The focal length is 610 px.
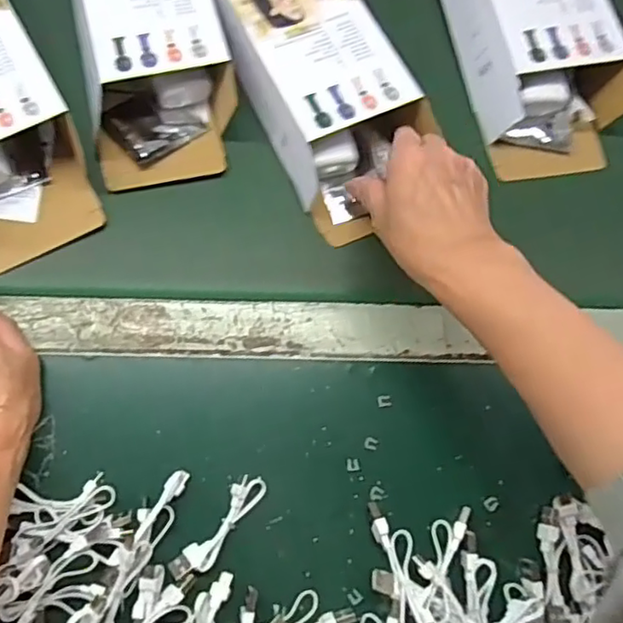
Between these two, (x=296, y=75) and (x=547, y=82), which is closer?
(x=296, y=75)

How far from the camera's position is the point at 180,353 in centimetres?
41.9

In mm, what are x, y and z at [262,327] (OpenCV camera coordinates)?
(-36, 12, 438)

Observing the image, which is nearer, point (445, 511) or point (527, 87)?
point (445, 511)

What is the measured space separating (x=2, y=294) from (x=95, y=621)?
22.7 cm

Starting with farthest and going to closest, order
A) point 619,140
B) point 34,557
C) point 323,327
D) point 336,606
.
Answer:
1. point 619,140
2. point 323,327
3. point 336,606
4. point 34,557

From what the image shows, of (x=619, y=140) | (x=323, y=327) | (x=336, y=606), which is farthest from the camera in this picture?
(x=619, y=140)

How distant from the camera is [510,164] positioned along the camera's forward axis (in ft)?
1.72

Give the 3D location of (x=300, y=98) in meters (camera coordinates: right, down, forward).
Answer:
(-0.010, -0.156, 0.448)

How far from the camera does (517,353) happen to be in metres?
0.36

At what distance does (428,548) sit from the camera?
0.40 meters

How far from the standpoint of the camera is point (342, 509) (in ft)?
1.33

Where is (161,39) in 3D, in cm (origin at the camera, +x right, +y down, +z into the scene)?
(-11.3, -20.3, 44.4)

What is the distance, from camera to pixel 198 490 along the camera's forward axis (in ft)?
1.29

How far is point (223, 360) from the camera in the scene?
0.42 metres

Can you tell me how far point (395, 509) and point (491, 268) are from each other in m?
0.17

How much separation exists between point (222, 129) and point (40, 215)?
15.6cm

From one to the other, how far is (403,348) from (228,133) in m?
0.21

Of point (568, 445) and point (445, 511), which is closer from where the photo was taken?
point (568, 445)

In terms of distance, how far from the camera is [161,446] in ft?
1.31

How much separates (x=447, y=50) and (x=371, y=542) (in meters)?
0.41

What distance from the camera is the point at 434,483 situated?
42.1 cm

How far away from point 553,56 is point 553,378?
11.03 inches
